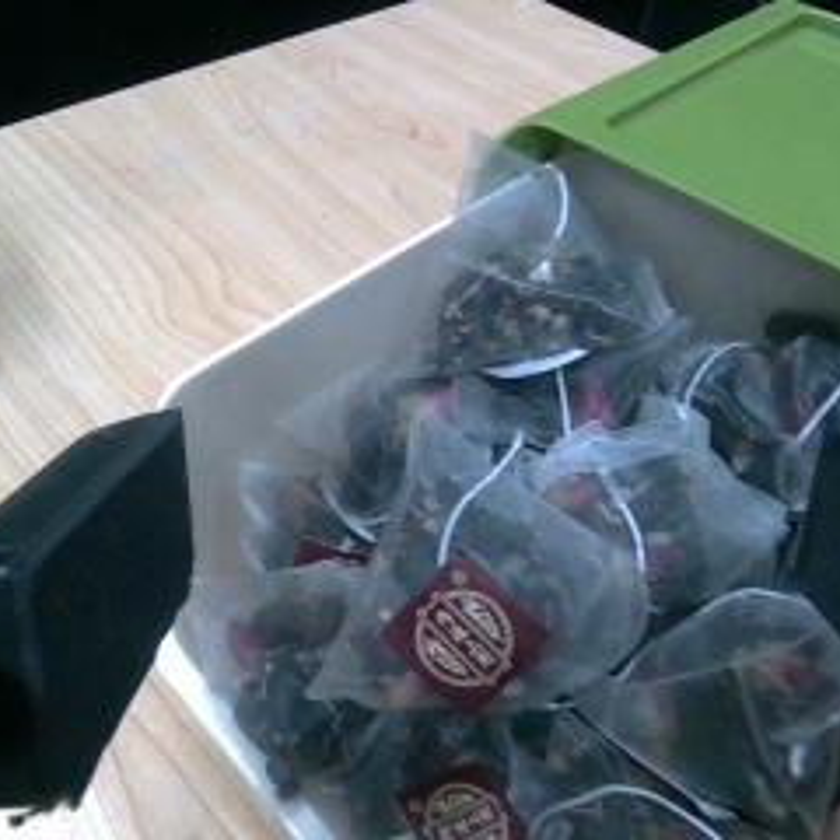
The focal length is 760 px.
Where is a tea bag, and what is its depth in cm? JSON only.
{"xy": [733, 701], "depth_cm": 12.6}
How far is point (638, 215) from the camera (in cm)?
18.1
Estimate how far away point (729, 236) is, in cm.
17.4
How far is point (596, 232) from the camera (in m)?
0.159
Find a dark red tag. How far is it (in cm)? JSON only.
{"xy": [463, 635], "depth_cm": 12.0}
